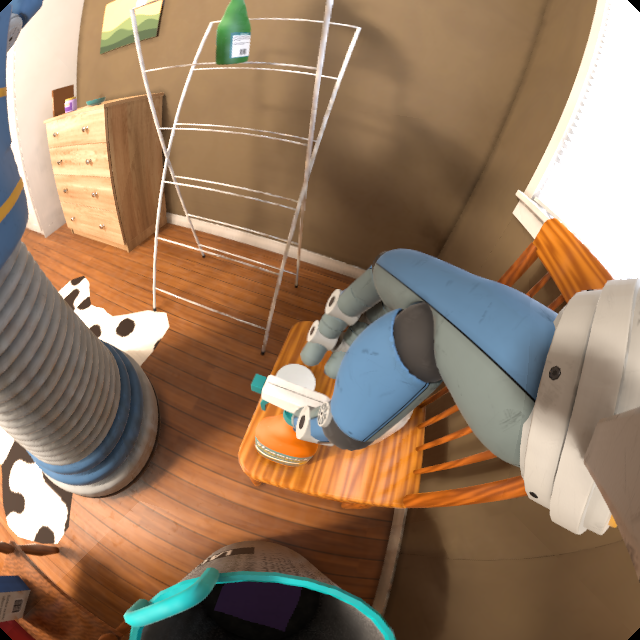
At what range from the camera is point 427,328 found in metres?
0.106

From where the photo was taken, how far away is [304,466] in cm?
46.4

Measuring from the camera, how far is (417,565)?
510mm

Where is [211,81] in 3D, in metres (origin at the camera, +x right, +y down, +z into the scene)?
(-0.570, -1.254, 0.925)

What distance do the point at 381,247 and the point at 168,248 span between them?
131.2 centimetres

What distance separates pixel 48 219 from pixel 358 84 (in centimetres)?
242.7

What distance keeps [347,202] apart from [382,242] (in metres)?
0.299

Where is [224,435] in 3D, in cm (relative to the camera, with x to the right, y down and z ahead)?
(-35.0, 42.3, 87.5)

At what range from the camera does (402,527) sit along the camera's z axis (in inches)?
27.21

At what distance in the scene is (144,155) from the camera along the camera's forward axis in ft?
3.720

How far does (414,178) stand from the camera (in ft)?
3.687

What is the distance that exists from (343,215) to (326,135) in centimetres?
44.7

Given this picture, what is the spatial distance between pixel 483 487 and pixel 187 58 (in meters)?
1.990

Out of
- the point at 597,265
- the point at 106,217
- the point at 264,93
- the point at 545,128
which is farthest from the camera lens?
the point at 106,217

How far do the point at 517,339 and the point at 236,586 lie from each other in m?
1.008

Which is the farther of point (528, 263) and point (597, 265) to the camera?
point (528, 263)

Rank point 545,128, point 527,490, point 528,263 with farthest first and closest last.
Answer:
point 545,128
point 528,263
point 527,490

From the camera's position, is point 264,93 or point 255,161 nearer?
point 264,93

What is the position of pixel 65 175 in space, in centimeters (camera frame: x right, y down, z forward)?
(-165.8, -94.2, 98.5)

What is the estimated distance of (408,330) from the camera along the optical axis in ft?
0.364

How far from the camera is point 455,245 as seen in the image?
1.166 metres

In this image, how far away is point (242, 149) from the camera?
1205mm

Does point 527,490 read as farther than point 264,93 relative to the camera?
No
